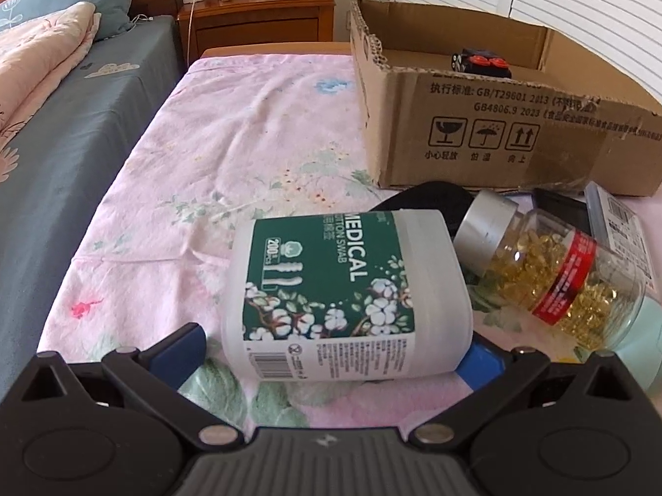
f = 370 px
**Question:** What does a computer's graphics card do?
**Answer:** It processes and produces the images that are shown on the screen.

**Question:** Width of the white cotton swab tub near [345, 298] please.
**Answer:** 79mm

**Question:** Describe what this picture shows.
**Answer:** A black gripper is around a tub of cotton swabs on a pink floral cloth, with a clear bottle of yellow contents, a cardboard box and a bed nearby.

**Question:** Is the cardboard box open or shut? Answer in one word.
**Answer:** Open

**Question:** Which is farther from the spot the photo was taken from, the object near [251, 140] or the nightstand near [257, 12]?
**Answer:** the nightstand

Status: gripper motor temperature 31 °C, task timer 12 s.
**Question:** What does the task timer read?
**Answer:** The task timer reads 12 s.

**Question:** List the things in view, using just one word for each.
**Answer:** Tub, bottle, box, cloth, bed, gripper, cabinet

